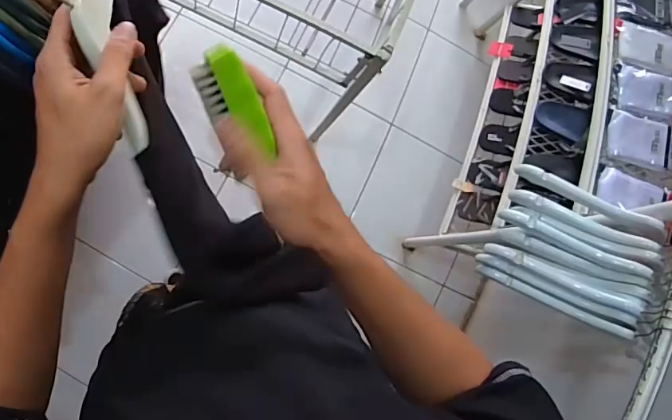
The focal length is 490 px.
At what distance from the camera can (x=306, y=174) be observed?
360mm

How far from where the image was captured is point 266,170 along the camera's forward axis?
346mm

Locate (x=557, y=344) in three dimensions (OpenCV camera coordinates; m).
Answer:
(0.541, 0.338, 1.066)

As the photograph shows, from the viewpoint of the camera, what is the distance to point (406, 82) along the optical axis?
1601 mm

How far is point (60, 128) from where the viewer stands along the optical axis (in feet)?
0.917

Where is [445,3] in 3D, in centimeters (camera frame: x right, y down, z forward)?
(43.4, -72.2, 166.4)

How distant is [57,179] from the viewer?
282mm

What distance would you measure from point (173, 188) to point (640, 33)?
0.948 meters

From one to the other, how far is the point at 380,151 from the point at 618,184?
88.7 cm

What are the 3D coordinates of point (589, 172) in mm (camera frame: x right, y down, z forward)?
(471, -42, 816)

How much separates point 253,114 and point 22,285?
0.208m

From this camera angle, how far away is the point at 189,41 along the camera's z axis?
1.358 m

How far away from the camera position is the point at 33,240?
284mm

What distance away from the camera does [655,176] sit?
0.767 metres

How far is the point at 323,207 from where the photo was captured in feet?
1.201
